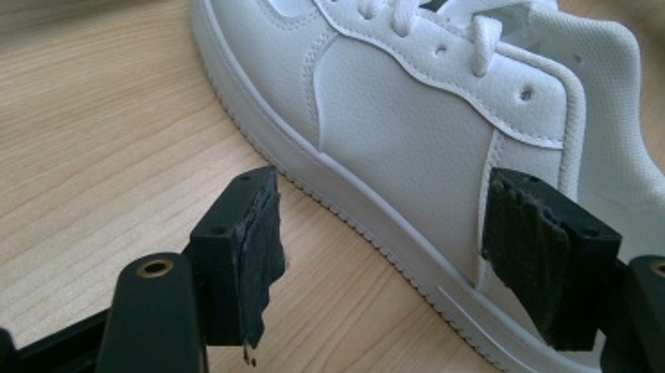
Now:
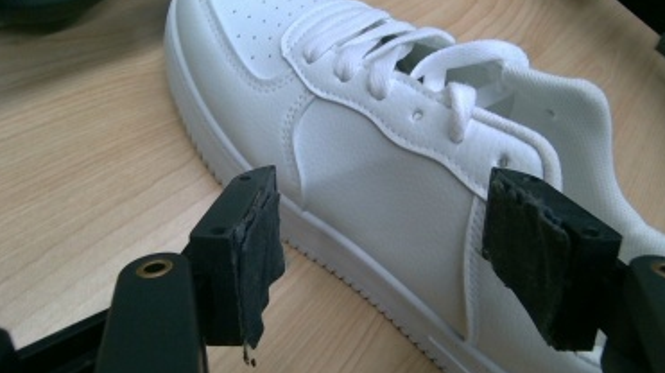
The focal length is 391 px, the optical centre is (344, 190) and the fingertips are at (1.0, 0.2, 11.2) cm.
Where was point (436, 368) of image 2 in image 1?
[444, 321]
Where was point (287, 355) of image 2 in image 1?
[297, 296]
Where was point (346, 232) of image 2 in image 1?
[362, 174]
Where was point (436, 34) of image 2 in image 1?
out of view
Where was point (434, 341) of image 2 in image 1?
[444, 291]
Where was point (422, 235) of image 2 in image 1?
[438, 175]
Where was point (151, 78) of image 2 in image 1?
[176, 23]
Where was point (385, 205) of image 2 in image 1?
[403, 144]
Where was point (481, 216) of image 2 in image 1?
[499, 152]
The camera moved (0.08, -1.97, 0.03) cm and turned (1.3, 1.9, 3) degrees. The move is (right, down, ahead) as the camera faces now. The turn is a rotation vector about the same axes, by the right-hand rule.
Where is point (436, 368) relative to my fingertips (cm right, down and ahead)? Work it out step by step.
Same point in image 1: (444, 321)
Lens distortion: small
Without the rotation = (444, 321) rotated by (-1.3, -1.9, -3) degrees = (438, 325)
Shift in y = 325 - 368 = -43 px
Pixels from centre = 325 - 190 = 135 px
Depth = (focal length * move down - pixels from centre * move ahead) / shift = (391 * (-1.97) - 135 * 0.03) / (-43) = (-770.27 - 4.05) / (-43) = -774.32 / (-43) = 18.0 cm
Right of the camera = (x - centre x) * depth / focal length = (436 - 344) * 18.0 / 391 = 4.2 cm
Down from the camera = (y - centre y) * depth / focal length = (368 - 190) * 18.0 / 391 = 8.2 cm
From the fingertips = (right, down, depth) - fingertips = (4.2, 8.2, 18.0) - (1.0, 0.2, 11.2) = (3.2, 8.0, 6.8) cm
Between the fingers? no
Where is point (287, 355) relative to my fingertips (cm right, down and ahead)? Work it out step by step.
Same point in image 1: (297, 296)
Lens distortion: small
Without the rotation = (297, 296) rotated by (-1.3, -1.9, -3) degrees = (289, 309)
Shift in y = 309 - 355 = -46 px
Pixels from centre = 309 - 190 = 119 px
Depth = (focal length * move down - pixels from centre * move ahead) / shift = (391 * (-1.97) - 119 * 0.03) / (-46) = (-770.27 - 3.57) / (-46) = -773.84 / (-46) = 16.8 cm
Right of the camera = (x - centre x) * depth / focal length = (287 - 344) * 16.8 / 391 = -2.4 cm
Down from the camera = (y - centre y) * depth / focal length = (355 - 190) * 16.8 / 391 = 7.1 cm
From the fingertips = (right, down, depth) - fingertips = (-2.4, 7.1, 16.8) - (1.0, 0.2, 11.2) = (-3.4, 6.9, 5.6) cm
Between the fingers? no
